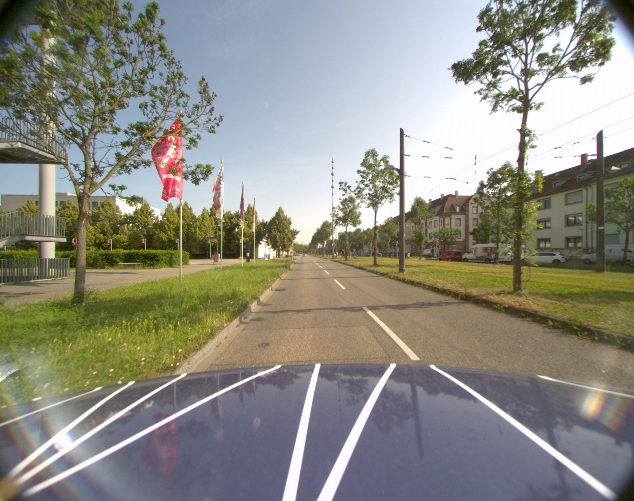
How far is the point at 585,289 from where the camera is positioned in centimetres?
832

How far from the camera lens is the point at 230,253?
51627mm

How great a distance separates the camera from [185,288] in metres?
8.85

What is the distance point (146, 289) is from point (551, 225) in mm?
49948

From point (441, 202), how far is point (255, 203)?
63.3 m

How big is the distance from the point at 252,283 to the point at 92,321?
19.3 ft

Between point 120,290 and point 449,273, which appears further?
point 449,273

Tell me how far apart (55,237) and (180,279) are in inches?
289

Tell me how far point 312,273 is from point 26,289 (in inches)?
552

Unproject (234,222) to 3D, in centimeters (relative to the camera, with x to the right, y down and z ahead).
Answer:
(-1814, -647, 4799)

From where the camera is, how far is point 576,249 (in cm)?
3103

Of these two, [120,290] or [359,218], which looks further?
[359,218]

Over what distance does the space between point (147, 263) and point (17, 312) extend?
1544 centimetres

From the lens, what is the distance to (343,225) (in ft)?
111

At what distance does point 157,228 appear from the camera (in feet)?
146

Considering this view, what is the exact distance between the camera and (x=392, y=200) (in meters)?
20.7

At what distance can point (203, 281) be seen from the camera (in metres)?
10.00

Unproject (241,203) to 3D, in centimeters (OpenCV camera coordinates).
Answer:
(-705, -454, 2047)

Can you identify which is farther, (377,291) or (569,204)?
(569,204)

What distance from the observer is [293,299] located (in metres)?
7.92

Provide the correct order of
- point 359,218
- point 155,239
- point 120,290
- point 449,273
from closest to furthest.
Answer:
point 120,290, point 449,273, point 359,218, point 155,239

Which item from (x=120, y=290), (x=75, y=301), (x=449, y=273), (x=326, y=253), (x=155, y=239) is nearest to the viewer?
(x=75, y=301)

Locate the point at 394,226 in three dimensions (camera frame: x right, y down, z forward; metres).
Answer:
(15.07, -5.19, 43.95)
